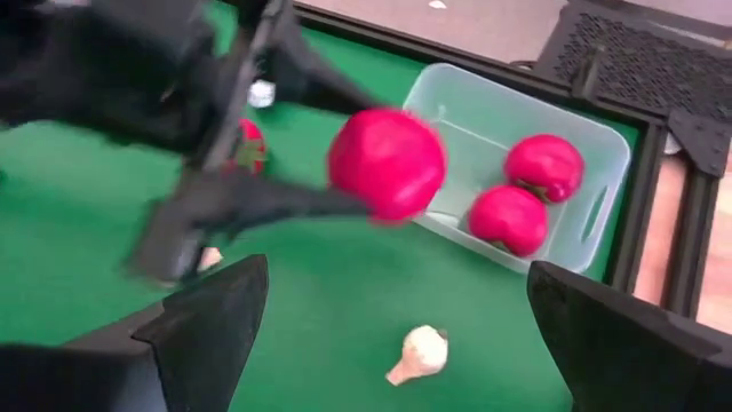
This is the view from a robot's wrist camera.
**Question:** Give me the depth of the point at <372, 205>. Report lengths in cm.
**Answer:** About 20.1 cm

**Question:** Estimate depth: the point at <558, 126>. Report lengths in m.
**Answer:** About 0.340 m

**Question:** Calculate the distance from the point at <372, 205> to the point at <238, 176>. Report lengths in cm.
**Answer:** About 7.0 cm

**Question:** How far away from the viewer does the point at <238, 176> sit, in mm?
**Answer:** About 170 mm

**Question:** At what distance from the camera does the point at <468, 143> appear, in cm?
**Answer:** About 41.3 cm

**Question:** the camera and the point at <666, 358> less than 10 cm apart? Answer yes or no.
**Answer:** Yes

